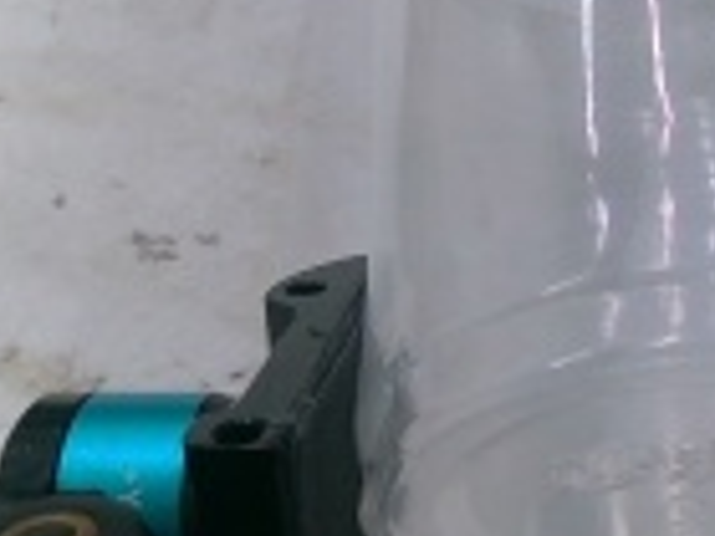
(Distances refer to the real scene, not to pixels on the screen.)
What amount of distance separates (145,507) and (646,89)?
48mm

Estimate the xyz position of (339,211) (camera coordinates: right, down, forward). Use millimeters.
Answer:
(-3, -10, 213)

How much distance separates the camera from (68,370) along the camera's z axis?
206mm

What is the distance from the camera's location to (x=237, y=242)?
213 millimetres

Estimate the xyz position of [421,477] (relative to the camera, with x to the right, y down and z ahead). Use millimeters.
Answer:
(5, 16, 86)

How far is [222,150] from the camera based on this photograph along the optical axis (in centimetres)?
22.2

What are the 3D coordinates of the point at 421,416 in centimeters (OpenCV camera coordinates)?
(0.5, 1.1, 8.4)

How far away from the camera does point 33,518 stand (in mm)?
79

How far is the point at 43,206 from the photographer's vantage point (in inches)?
8.71

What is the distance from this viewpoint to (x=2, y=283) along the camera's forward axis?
21.5 cm

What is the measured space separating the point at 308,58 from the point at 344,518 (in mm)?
153

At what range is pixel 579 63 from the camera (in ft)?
0.273

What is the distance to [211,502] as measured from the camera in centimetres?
8.1

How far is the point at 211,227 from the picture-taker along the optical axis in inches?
8.46
